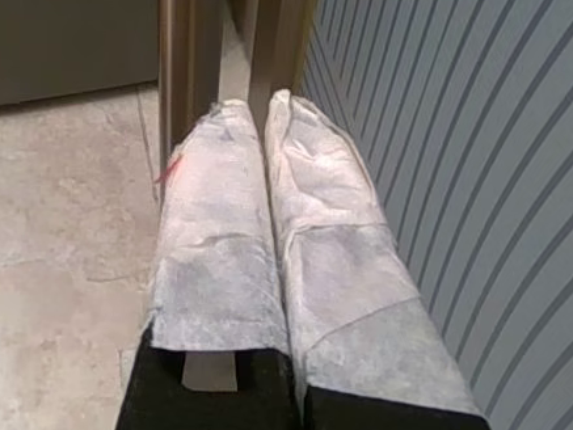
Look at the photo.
Where along the depth axis is the spot at (22, 354), counting from the camera?
=> 75.7 cm
The spot at (26, 383): more than 40 cm from the lens or not?
=> Yes
Check whether the distance from the camera to the spot at (24, 313) is below 43 cm.
=> No
What's the depth of the spot at (36, 13) in this frame?
=> 79.1 cm
Who's closer to the camera, the spot at (3, 319) or the spot at (29, 131)?
=> The spot at (3, 319)
Distance of the spot at (11, 252) from the lens?
=> 81.5 cm
